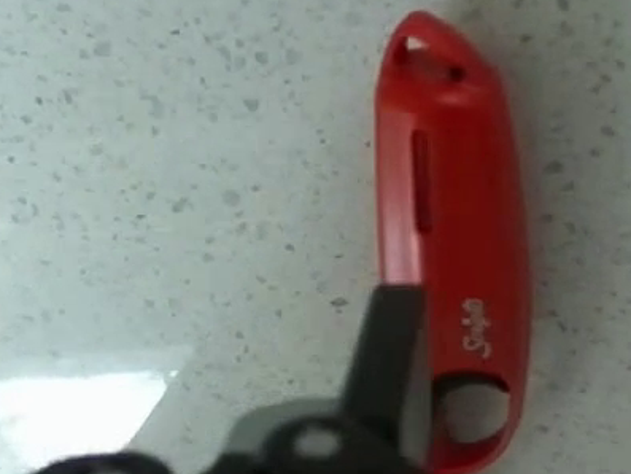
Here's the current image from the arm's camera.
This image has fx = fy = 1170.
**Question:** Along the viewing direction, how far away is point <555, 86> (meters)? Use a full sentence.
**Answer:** Point <555, 86> appears at a camera distance of 0.281 meters.

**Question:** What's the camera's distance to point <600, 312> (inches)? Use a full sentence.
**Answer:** From the lens, point <600, 312> is about 12.3 inches away.

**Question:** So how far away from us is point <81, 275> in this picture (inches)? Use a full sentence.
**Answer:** Point <81, 275> lies at roughly 14.9 inches from the camera.

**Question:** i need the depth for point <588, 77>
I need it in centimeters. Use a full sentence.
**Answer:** From the viewpoint of this photo, point <588, 77> is 27.7 centimeters away.

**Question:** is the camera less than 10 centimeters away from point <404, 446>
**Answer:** no

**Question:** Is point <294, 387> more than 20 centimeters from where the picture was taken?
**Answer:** yes

